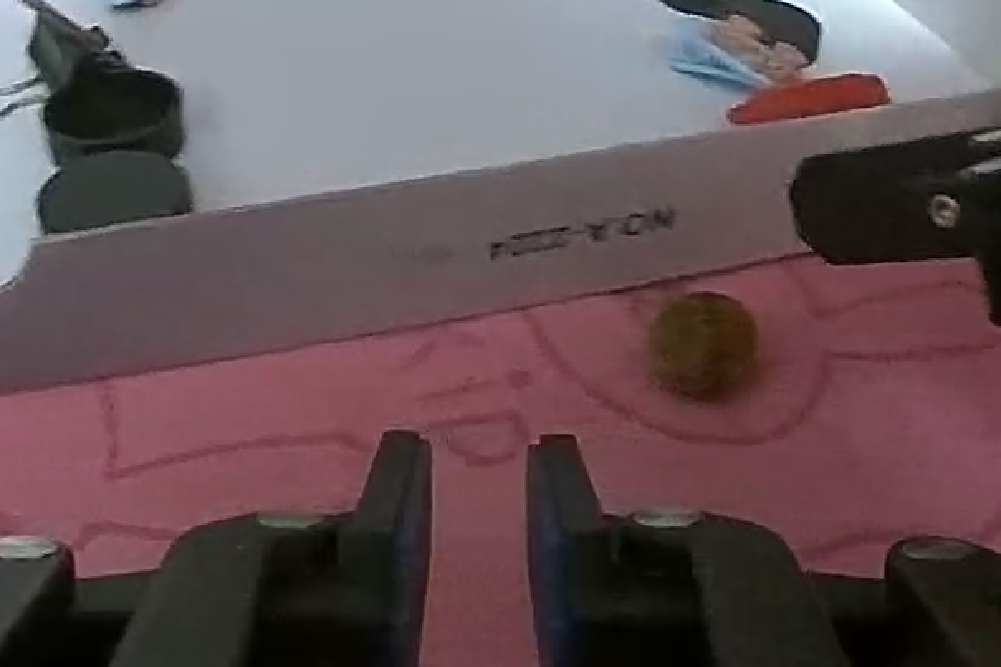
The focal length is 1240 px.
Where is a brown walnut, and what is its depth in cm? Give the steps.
Location: (704, 343)
Edge pixels: (644, 348), (761, 348)
Apparent span = 761 - 644 = 117 px
Actual span ≈ 2.2 cm
Distance from the camera = focal length × actual span / apparent span = 1240 × 2.2 / 117 = 23.3 cm
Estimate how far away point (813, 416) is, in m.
0.218
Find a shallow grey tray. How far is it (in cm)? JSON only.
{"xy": [328, 265], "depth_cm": 21.8}
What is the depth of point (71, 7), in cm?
34.1
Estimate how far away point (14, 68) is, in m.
0.310
